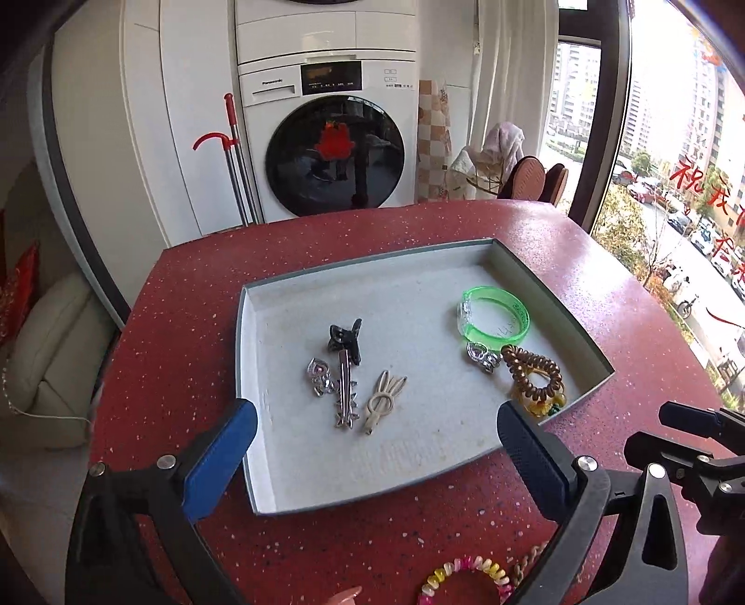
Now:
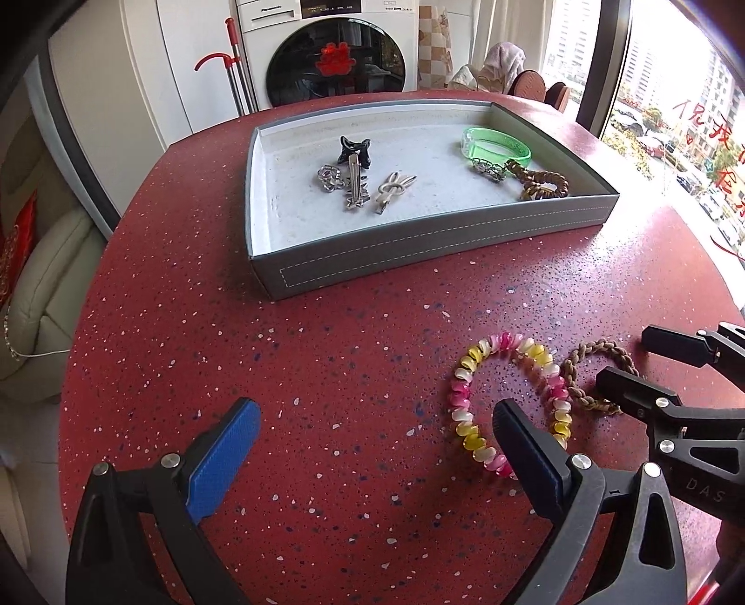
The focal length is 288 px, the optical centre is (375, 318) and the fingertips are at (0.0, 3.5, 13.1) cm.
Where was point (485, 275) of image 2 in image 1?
[461, 499]
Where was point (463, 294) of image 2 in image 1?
[437, 521]
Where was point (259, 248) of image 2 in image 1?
[259, 495]
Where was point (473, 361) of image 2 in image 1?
[436, 581]
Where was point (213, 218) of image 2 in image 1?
[207, 398]
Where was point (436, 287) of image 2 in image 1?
[415, 515]
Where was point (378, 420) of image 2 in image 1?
out of view
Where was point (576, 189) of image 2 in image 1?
[572, 365]
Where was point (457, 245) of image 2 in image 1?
[438, 470]
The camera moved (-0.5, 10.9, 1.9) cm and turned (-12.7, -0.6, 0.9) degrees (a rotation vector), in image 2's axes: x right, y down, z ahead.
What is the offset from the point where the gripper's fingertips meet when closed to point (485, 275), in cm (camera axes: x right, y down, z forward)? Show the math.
Match in image 1: (461, 499)
Lens distortion: too large to triangulate
Depth by eye ≈ 16.3 cm
Right of the camera ≈ 6.6 cm
Down from the camera ≈ -2.6 cm
From the fingertips = (right, down, depth) − fingertips = (6.6, -2.6, 16.3) − (0.0, 3.5, 13.1) = (6.6, -6.1, 3.2) cm
Would closing now pinch that exact spot? no
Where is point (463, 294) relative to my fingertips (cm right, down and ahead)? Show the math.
Match in image 1: (437, 521)
Lens distortion: too large to triangulate
Depth by eye ≈ 15.6 cm
Right of the camera = (x − centre x) × depth ÷ focal length = (463 − 375) × 15.6 ÷ 288 = 4.8 cm
Down from the camera = (y − centre y) × depth ÷ focal length = (294 − 318) × 15.6 ÷ 288 = -1.3 cm
From the fingertips = (right, down, depth) − fingertips = (4.8, -1.3, 15.6) − (0.0, 3.5, 13.1) = (4.8, -4.8, 2.5) cm
Would closing now pinch that exact spot? no
